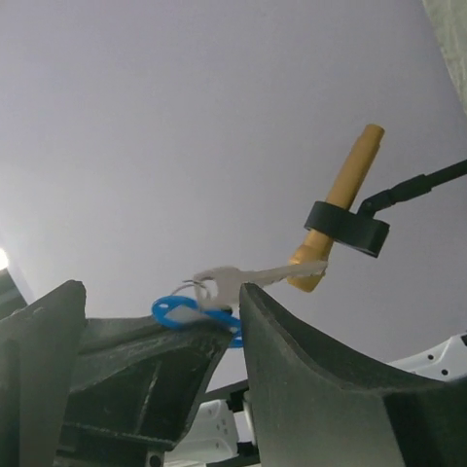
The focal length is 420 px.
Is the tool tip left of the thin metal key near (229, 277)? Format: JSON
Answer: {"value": true}
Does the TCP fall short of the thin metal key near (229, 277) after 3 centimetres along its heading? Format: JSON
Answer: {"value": false}
